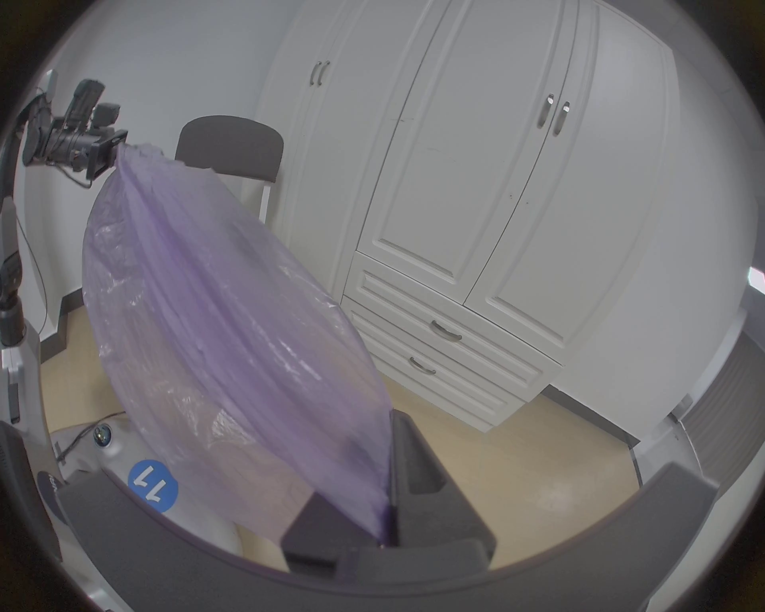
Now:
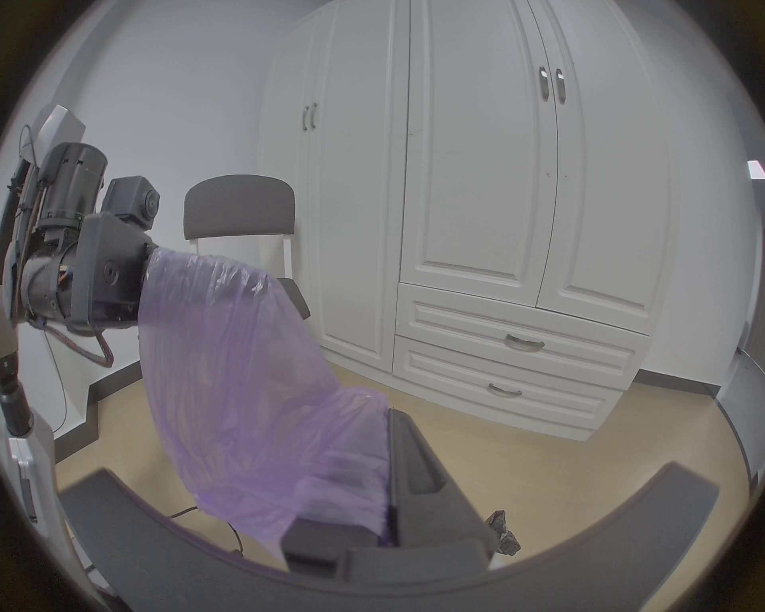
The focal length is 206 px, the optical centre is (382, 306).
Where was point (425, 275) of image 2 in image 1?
[378, 250]
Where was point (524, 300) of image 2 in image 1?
[454, 296]
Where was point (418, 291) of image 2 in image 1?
[370, 262]
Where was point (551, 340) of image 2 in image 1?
[469, 337]
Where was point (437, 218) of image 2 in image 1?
[401, 204]
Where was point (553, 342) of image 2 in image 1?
[471, 339]
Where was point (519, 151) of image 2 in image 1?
[492, 167]
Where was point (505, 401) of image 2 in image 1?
[421, 375]
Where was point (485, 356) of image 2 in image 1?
[411, 333]
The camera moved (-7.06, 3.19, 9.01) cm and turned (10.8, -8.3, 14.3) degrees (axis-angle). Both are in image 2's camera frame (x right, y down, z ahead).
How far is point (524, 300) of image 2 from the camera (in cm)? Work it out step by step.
Same point in image 1: (454, 296)
Lens distortion: too large to triangulate
Depth: about 48.1 cm
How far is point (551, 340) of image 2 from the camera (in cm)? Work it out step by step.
Same point in image 1: (469, 337)
Lens distortion: too large to triangulate
Depth: about 46.1 cm
